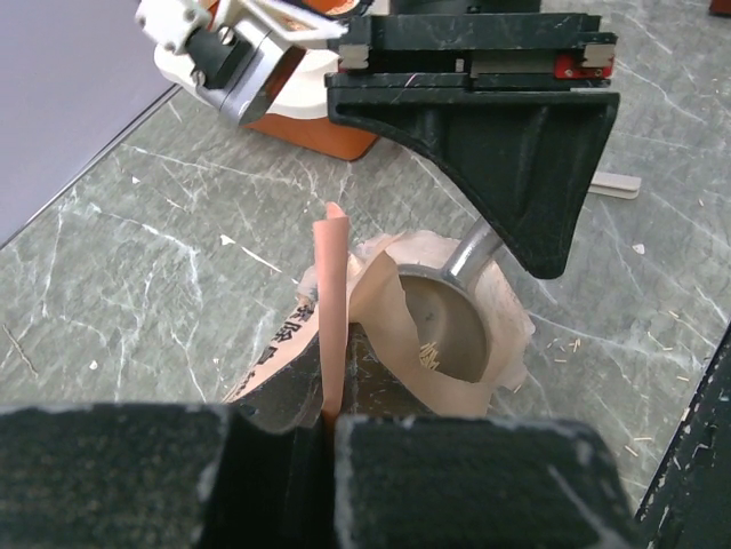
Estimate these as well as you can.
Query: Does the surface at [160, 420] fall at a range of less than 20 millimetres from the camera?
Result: no
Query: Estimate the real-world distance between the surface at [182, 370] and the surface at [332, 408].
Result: 367 millimetres
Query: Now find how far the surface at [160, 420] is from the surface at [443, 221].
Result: 397 millimetres
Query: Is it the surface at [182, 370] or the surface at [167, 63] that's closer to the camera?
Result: the surface at [182, 370]
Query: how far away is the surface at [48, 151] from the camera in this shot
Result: 602 millimetres
